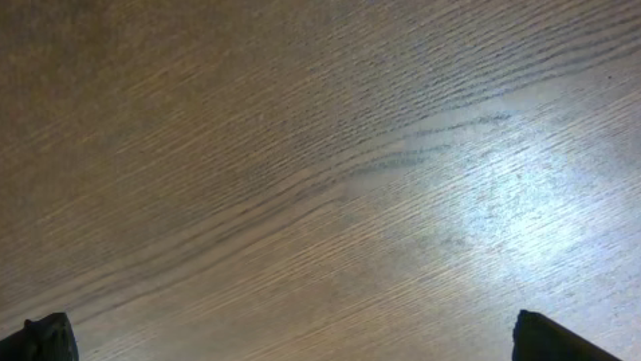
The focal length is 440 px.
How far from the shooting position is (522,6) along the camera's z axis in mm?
218

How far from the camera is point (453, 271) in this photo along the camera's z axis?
271mm

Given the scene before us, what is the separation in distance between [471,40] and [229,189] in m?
0.144

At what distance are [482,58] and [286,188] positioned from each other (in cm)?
12.0

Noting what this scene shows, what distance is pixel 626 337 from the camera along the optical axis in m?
0.312

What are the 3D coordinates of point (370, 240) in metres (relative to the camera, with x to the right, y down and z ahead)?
(0.029, 0.035, 0.255)

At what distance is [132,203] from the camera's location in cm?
22.5

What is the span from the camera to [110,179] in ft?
0.717

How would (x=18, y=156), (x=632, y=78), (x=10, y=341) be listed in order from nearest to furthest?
(x=10, y=341) → (x=18, y=156) → (x=632, y=78)

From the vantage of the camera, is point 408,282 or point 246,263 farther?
point 408,282

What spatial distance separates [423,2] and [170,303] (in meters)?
0.213

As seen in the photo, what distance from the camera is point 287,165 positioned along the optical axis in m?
0.231

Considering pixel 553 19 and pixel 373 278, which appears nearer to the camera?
pixel 553 19

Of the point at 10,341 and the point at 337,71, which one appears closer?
the point at 10,341

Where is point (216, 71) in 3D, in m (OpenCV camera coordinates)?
(-0.050, -0.053, 0.207)

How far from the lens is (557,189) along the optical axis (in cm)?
26.0

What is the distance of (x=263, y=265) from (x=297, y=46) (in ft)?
0.403

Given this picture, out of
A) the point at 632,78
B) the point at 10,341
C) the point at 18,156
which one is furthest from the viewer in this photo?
the point at 632,78

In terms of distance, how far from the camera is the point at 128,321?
0.252 metres

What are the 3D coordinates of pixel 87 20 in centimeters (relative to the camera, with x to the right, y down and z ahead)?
(-10.7, -7.3, 19.0)

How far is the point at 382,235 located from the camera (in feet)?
0.835

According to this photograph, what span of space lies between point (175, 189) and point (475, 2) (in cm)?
17.7

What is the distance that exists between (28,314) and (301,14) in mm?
228
